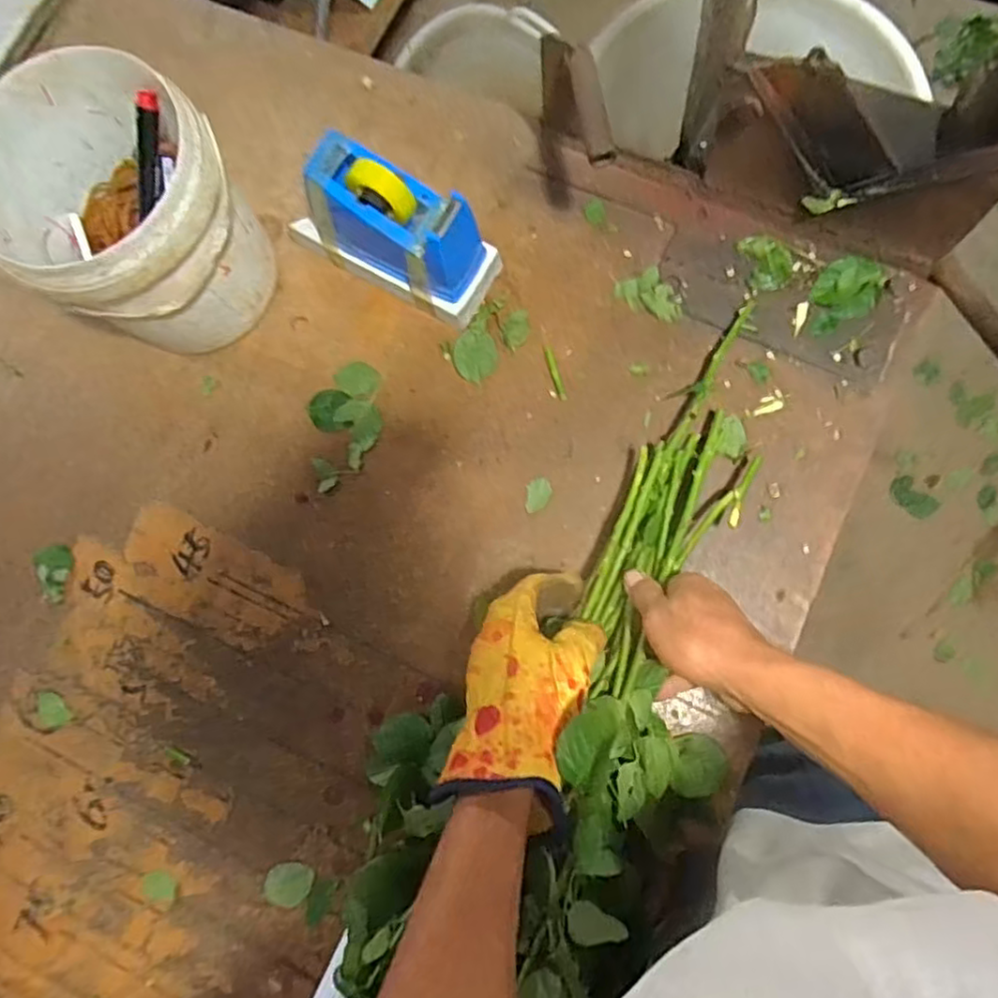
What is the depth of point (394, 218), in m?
0.525
